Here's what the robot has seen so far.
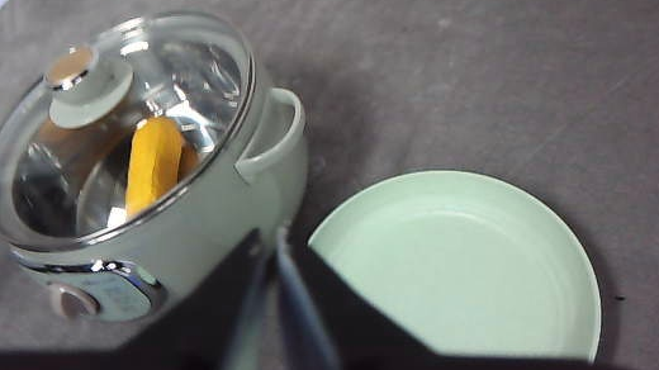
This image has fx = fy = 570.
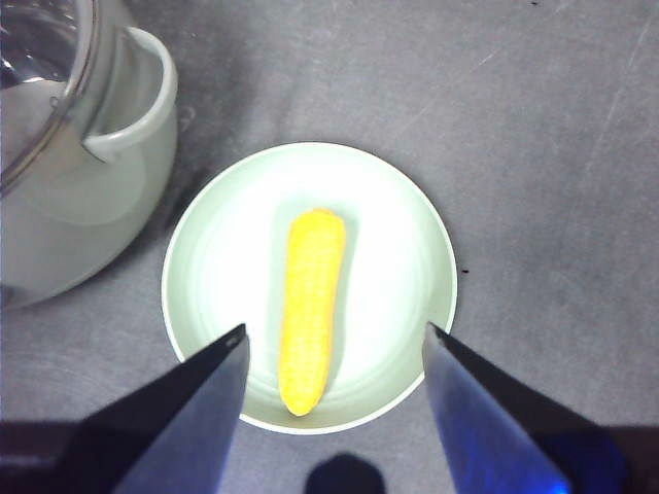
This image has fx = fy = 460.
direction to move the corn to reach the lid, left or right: left
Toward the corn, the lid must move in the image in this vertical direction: down.
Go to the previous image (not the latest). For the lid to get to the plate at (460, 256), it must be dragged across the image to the right.
